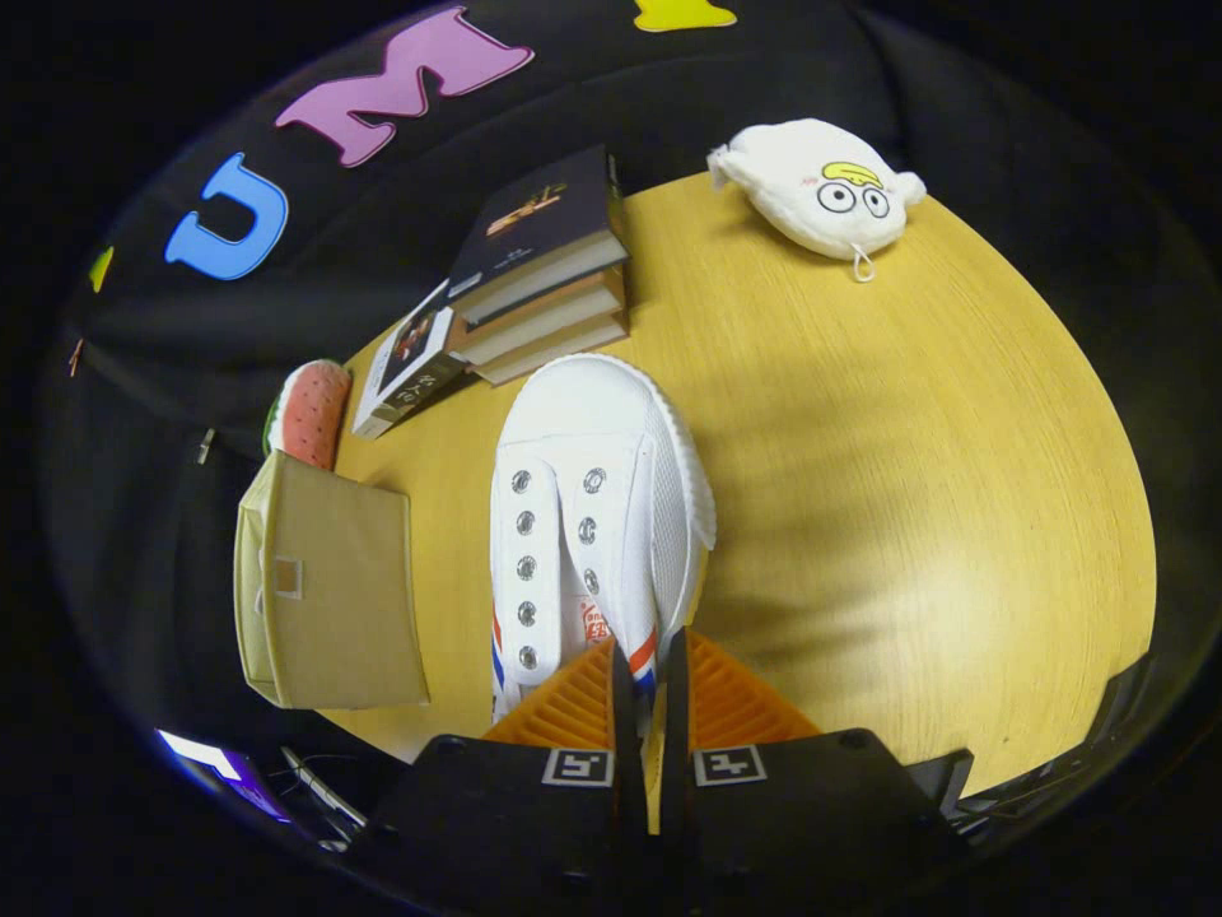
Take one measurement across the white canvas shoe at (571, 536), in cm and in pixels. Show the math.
True size ~ 8.3 cm
Edges: (491, 538), (716, 533)
Apparent size = sqrt((716 - 491)**2 + (538 - 533)**2) = 225 px
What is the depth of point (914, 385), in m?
0.247
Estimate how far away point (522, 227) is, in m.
0.306
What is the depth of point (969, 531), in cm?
20.4
